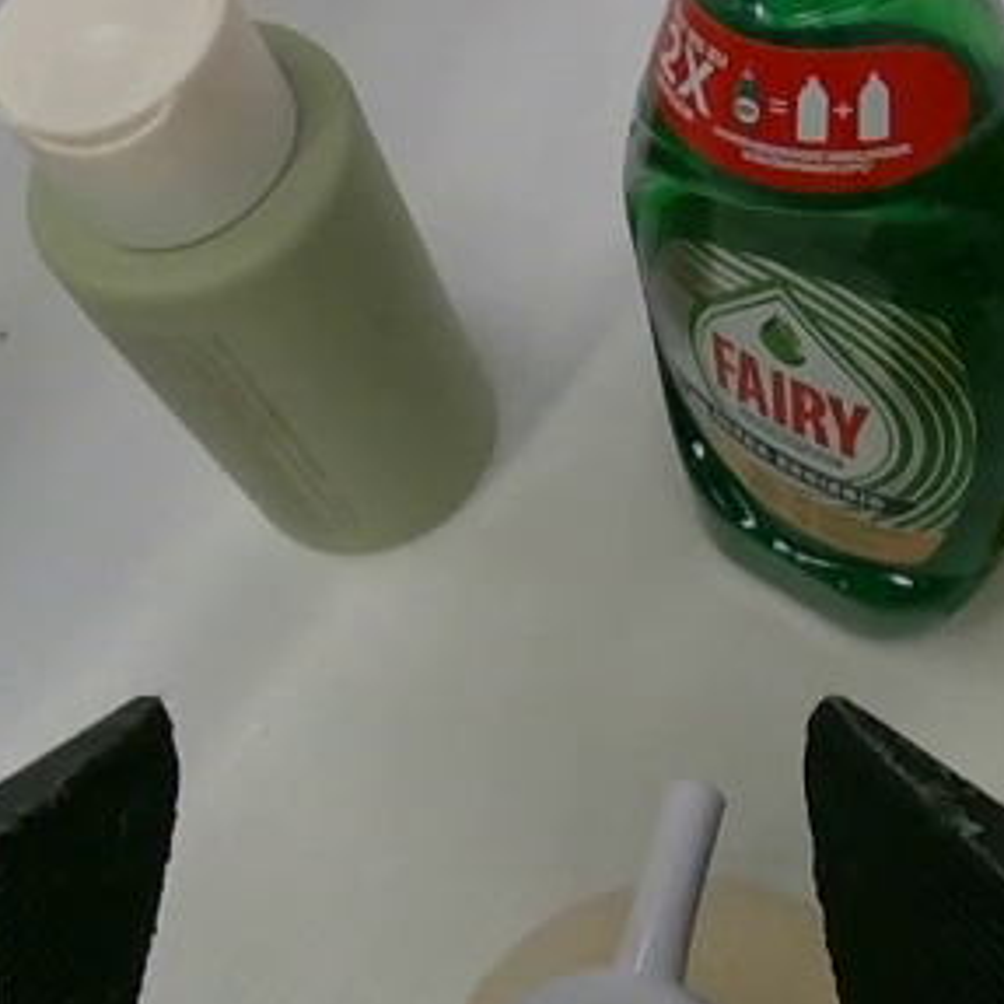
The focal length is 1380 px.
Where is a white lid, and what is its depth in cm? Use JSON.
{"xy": [127, 71], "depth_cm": 23.1}
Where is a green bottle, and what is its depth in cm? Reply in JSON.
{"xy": [865, 309], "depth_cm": 21.8}
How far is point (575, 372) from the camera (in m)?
0.370
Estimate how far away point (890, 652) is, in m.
0.320
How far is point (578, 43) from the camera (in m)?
0.420
